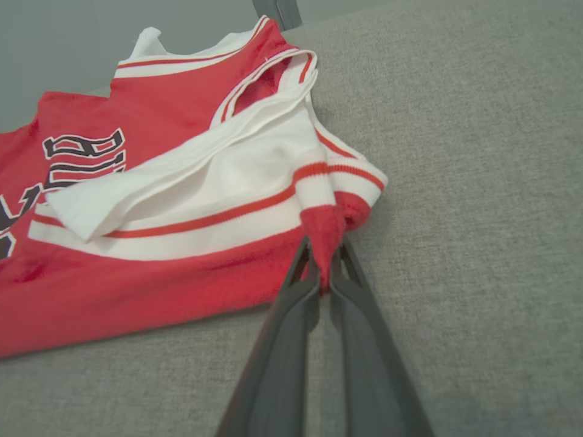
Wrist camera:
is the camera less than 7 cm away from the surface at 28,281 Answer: No
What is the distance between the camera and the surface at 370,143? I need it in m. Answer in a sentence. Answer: The range from the camera to the surface at 370,143 is 0.147 m.
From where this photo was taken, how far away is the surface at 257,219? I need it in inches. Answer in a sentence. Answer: The camera sees the surface at 257,219 at a depth of 4.5 in.
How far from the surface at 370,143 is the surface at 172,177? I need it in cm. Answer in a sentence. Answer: As the crow flies, the surface at 172,177 to the surface at 370,143 is 9.2 cm.
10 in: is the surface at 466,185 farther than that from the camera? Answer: No
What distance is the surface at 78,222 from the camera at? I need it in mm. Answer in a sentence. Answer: The surface at 78,222 sits 121 mm from the camera.
